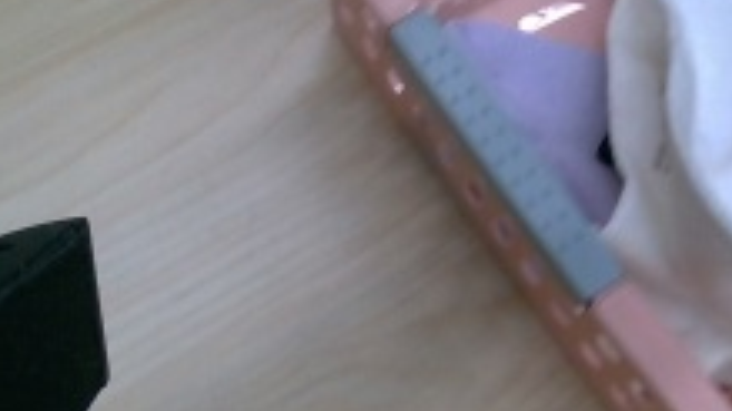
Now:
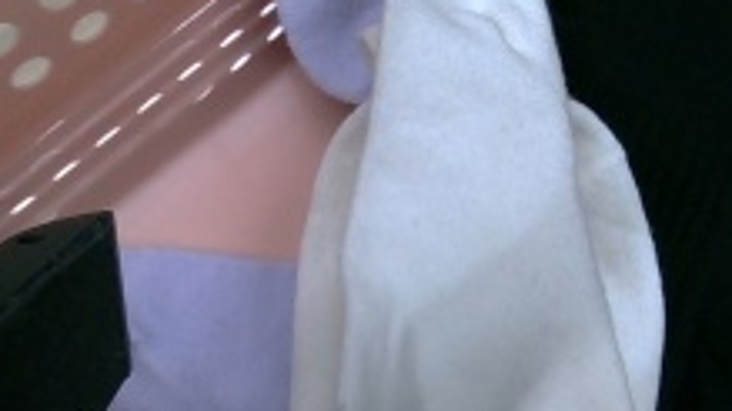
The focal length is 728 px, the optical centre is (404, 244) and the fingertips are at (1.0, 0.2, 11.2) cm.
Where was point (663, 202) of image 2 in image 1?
out of view
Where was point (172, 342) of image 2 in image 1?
[517, 77]
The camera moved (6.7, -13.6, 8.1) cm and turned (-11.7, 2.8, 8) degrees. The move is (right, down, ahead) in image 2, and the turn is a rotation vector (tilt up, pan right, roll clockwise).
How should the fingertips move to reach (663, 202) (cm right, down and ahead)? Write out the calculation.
In image 1: out of view, so can't triangulate
Depth ≈ 15.1 cm
Right of the camera = (x - centre x) * depth / focal length = (663 - 404) * 15.1 / 728 = 5.4 cm
Down from the camera = (y - centre y) * depth / focal length = (202 - 244) * 15.1 / 728 = -0.9 cm
From the fingertips = (right, down, depth) - fingertips = (5.4, -0.9, 15.1) - (1.0, 0.2, 11.2) = (4.4, -1.1, 3.9) cm
Between the fingers? no
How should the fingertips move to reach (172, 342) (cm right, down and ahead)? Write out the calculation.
In image 1: (517, 77)
Lens distortion: small
Corrected for the turn = (517, 77) rotated by (11.7, -2.8, -8) degrees = (451, -101)
Shift in y = -101 - 342 = -443 px
Pixels from centre = -101 - 244 = -345 px
Depth = (focal length * move down - pixels from centre * move ahead) / shift = (728 * (-13.6) - (-345) * 8.1) / (-443) = (-9900.8 - (-2794.5)) / (-443) = -7106.3 / (-443) = 16.0 cm
Right of the camera = (x - centre x) * depth / focal length = (172 - 404) * 16.0 / 728 = -5.1 cm
Down from the camera = (y - centre y) * depth / focal length = (342 - 244) * 16.0 / 728 = 2.2 cm
From the fingertips = (right, down, depth) - fingertips = (-5.1, 2.2, 16.0) - (1.0, 0.2, 11.2) = (-6.1, 2.0, 4.8) cm
Between the fingers? no
